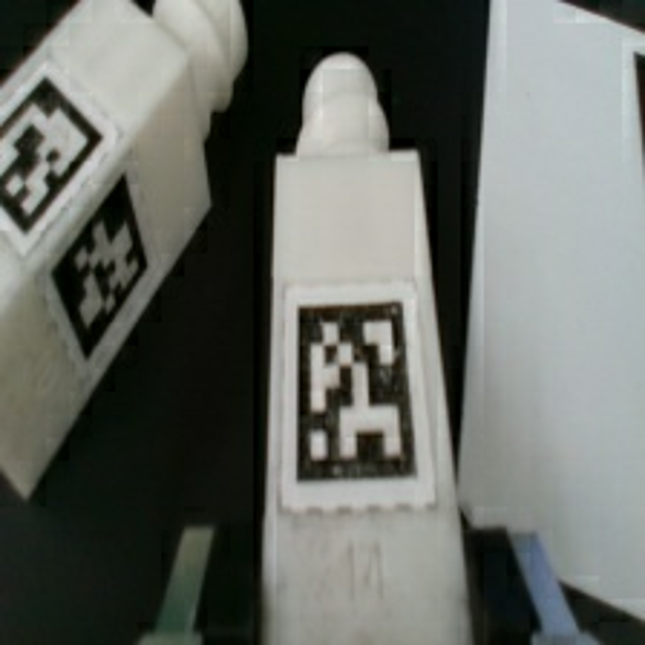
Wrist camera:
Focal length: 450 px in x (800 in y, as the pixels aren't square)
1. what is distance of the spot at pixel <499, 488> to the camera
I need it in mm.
Depth: 112 mm.
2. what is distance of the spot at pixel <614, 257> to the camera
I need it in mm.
Depth: 137 mm.
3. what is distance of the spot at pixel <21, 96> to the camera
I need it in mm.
Depth: 105 mm.
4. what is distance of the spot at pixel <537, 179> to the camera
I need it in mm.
Depth: 146 mm.
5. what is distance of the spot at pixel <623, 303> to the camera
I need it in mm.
Depth: 132 mm.
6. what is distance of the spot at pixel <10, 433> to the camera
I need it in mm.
Depth: 96 mm.
